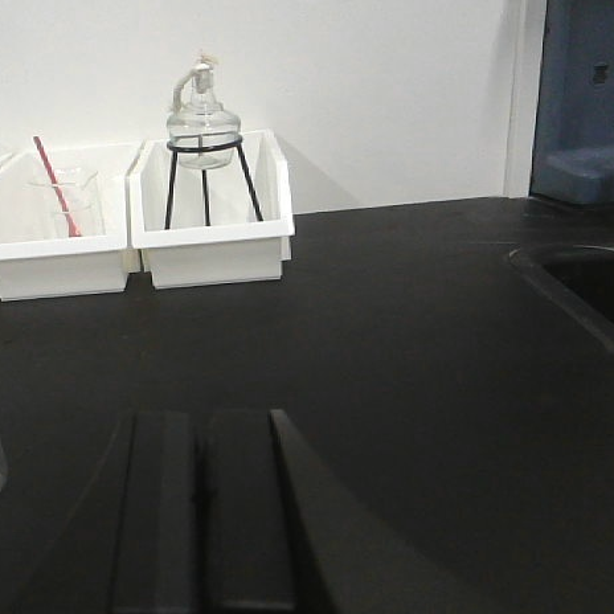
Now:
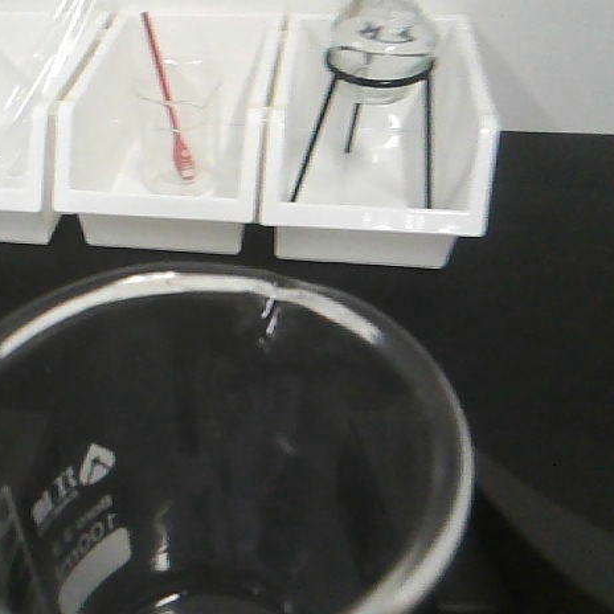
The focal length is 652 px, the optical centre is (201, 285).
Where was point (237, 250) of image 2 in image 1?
[123, 287]
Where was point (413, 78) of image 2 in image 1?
[227, 145]
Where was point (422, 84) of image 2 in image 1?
[235, 149]
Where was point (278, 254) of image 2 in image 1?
[156, 285]
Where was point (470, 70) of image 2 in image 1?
[272, 146]
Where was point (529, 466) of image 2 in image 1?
[345, 362]
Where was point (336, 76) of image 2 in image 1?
[175, 151]
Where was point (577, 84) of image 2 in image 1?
[363, 169]
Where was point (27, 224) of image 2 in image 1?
out of view
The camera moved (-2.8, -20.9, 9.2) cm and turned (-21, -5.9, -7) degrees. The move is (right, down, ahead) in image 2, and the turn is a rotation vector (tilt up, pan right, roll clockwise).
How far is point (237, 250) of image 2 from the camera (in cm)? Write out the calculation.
In image 1: (123, 287)
Lens distortion: small
With the camera's turn undone = (123, 287) rotated by (21, 5.9, 7) degrees = (204, 32)
Parallax in y = 32 - 250 = -218 px
Pixels from centre = 32 - 285 = -253 px
Depth = (focal length * move down - pixels from centre * move ahead) / parallax = (652 * (-20.9) - (-253) * 9.2) / (-218) = (-13626.8 - (-2327.6)) / (-218) = -11299.2 / (-218) = 51.8 cm
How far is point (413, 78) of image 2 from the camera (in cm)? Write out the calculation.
In image 1: (227, 145)
Lens distortion: small
With the camera's turn undone = (227, 145) rotated by (21, 5.9, 7) degrees = (342, -134)
Parallax in y = -134 - 78 = -212 px
Pixels from centre = -134 - 285 = -419 px
Depth = (focal length * move down - pixels from centre * move ahead) / parallax = (652 * (-20.9) - (-419) * 9.2) / (-212) = (-13626.8 - (-3854.8)) / (-212) = -9772 / (-212) = 46.1 cm
